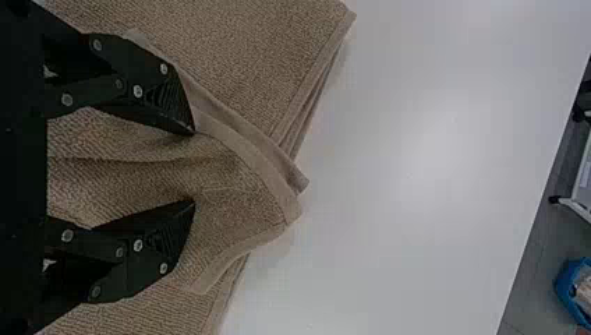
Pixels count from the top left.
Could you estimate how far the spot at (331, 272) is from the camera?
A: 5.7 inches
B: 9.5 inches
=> B
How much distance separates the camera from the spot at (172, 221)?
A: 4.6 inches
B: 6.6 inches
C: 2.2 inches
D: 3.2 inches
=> B
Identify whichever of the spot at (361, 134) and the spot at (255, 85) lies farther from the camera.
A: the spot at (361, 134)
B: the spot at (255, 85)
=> A
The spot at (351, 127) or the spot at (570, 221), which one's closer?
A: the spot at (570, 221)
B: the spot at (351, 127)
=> B
